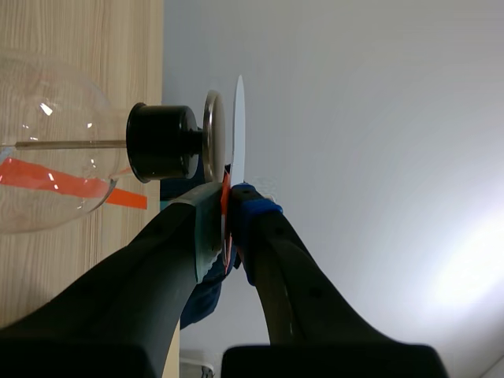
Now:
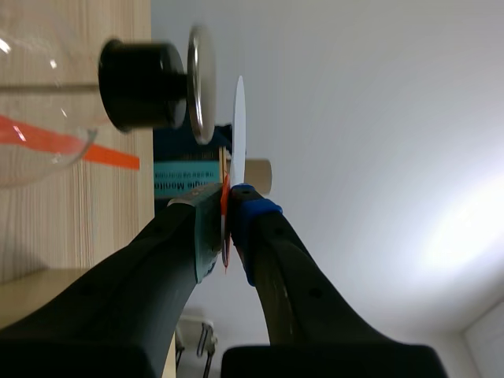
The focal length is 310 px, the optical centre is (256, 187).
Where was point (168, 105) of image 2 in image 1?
[184, 158]
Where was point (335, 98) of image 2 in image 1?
[335, 137]
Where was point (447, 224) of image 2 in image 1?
[453, 260]
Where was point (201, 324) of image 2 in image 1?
[201, 367]
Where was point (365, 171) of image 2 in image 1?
[367, 207]
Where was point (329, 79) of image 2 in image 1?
[329, 120]
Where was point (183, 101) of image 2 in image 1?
[196, 155]
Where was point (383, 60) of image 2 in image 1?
[379, 101]
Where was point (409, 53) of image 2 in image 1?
[404, 95]
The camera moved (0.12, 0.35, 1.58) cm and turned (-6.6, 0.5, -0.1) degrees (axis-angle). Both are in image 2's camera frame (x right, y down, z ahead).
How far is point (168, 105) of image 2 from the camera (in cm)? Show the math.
Match in image 1: (184, 158)
Lens distortion: small
Without the rotation = (184, 158) rotated by (6.6, -0.5, 0.1) degrees = (180, 121)
Parallax in y = 121 - 105 = 16 px
Pixels from centre = 121 - 187 = -66 px
Depth = (focal length · move down - pixels from centre · move ahead) / parallax = (310 · 0.35 - (-66) · 1.58) / 16 = (108.5 - (-104.28)) / 16 = 212.78 / 16 = 13.3 cm
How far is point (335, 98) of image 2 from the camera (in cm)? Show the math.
Match in image 1: (335, 137)
Lens distortion: small
Without the rotation = (335, 137) rotated by (6.6, -0.5, 0.1) degrees = (334, 100)
Parallax in y = 100 - 98 = 2 px, too small to triangulate
Estimated depth ≈ 100.8 cm
